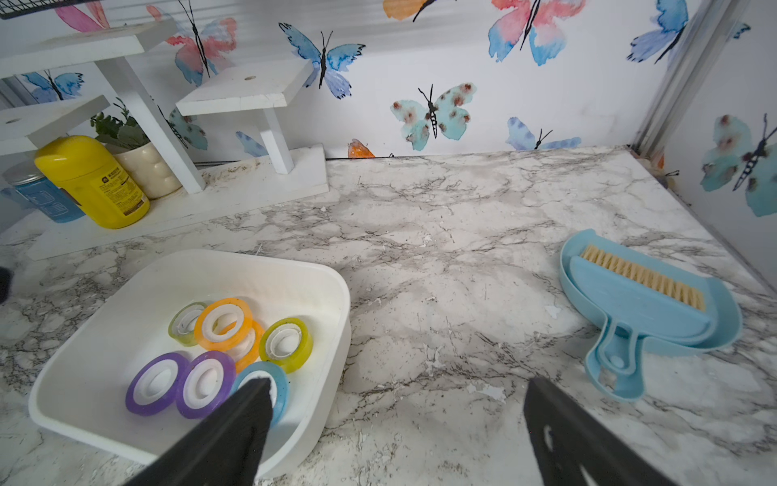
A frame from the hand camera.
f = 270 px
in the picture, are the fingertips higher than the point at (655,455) Yes.
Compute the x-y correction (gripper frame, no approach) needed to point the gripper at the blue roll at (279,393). Aligning the claw with the blue roll at (279,393) in the gripper's own frame takes 3.9in left and 5.1in down.
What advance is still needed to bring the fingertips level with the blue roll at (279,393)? In the pointing direction, the distance still to close between the jaws and the blue roll at (279,393) is 3.7in.
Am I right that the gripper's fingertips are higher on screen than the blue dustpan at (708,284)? No.
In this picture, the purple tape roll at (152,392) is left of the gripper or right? The side of the gripper that the purple tape roll at (152,392) is on is the left.
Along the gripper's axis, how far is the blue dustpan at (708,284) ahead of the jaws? In the pointing direction, the distance still to close between the jaws and the blue dustpan at (708,284) is 6.7in.
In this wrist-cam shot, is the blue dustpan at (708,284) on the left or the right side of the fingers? Aligning the TCP with the blue dustpan at (708,284) requires a shift to the right.
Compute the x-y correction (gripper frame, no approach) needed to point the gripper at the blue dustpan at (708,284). In the end effector's frame, pointing the fingers straight at the blue dustpan at (708,284) calls for a shift of 12.7in right and 2.9in down.
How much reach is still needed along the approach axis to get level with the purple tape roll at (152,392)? Ignoring sideways offset, the purple tape roll at (152,392) is ahead of the fingertips along the tool axis by 4.5in.
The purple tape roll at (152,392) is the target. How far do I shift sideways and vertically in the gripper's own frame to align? To line the gripper up with the purple tape roll at (152,392) in its own frame, it should move 9.4in left and 6.2in down.
